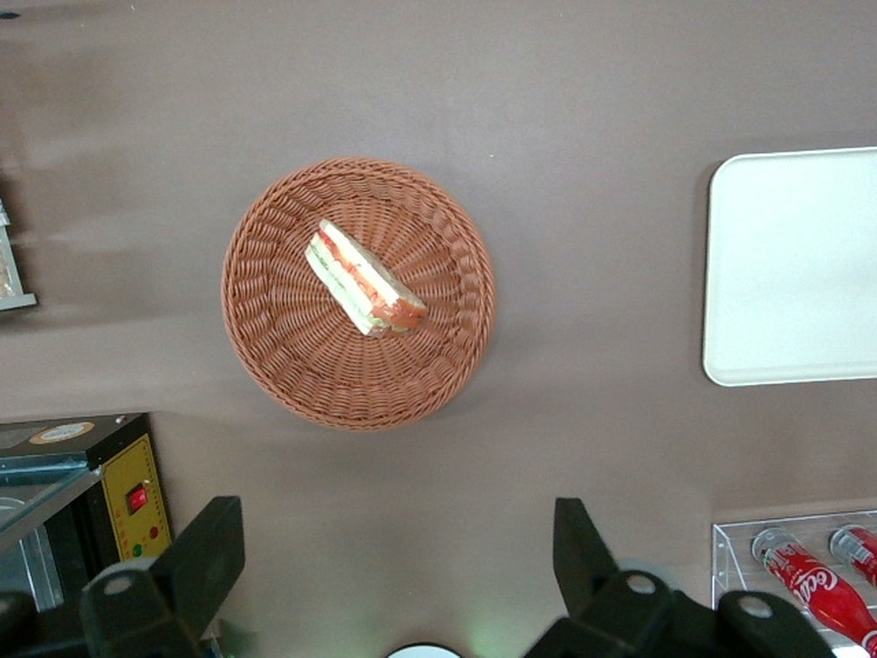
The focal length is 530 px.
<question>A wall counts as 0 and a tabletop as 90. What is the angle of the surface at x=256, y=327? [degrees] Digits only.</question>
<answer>35</answer>
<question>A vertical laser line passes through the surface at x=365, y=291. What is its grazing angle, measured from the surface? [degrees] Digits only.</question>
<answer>50</answer>
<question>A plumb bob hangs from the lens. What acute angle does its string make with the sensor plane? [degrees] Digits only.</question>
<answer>79</answer>
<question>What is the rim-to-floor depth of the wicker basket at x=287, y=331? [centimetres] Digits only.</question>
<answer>4</answer>
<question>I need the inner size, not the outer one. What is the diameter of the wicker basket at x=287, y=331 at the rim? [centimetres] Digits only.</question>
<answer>28</answer>
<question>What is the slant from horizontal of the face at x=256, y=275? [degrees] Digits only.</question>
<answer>54</answer>
